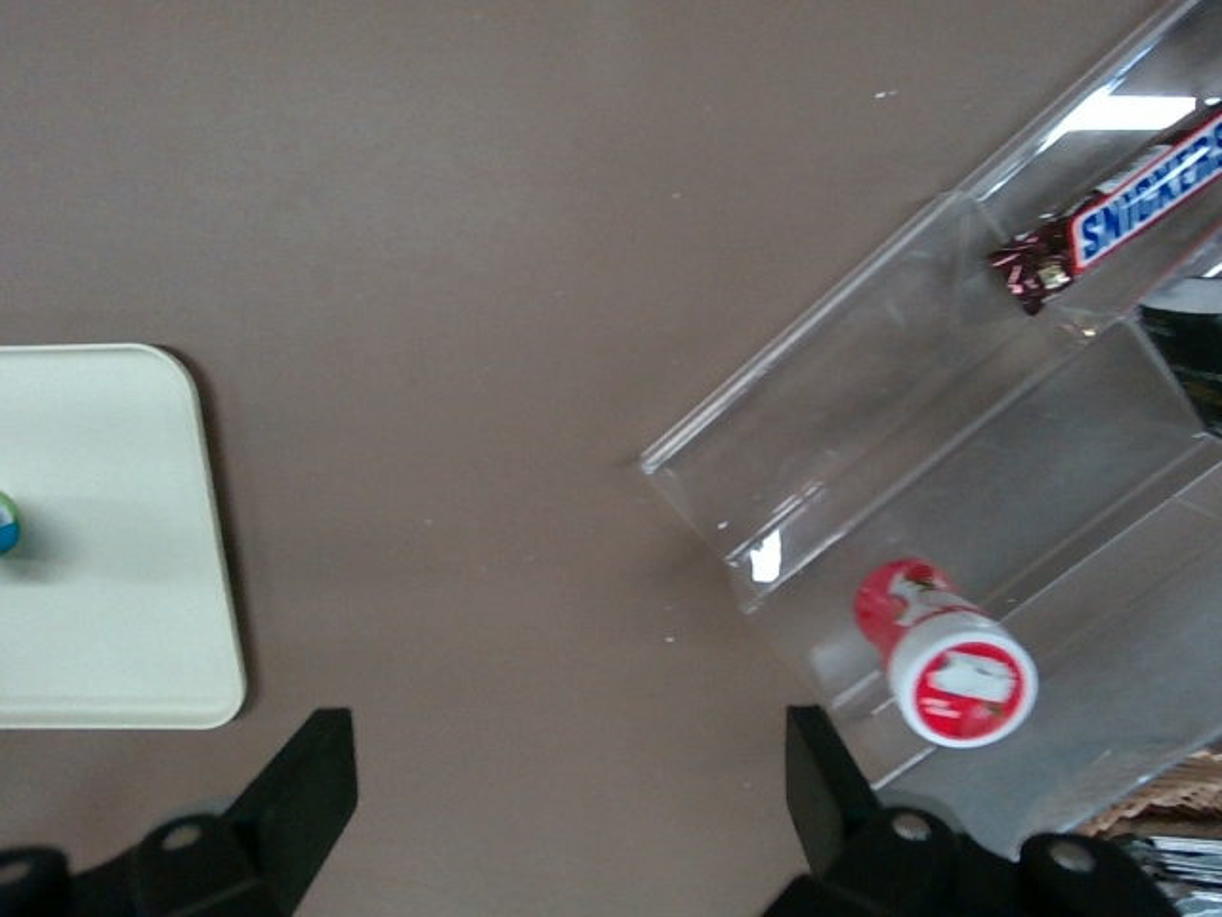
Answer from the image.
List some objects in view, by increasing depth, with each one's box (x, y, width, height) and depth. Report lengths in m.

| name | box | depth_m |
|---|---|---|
| red and white bottle | [855, 560, 184, 189] | 0.295 |
| Snickers candy bar | [989, 107, 233, 208] | 0.378 |
| clear plastic bin | [642, 2, 580, 850] | 0.441 |
| blue and green object | [0, 491, 21, 63] | 0.479 |
| white tray | [0, 344, 244, 384] | 0.498 |

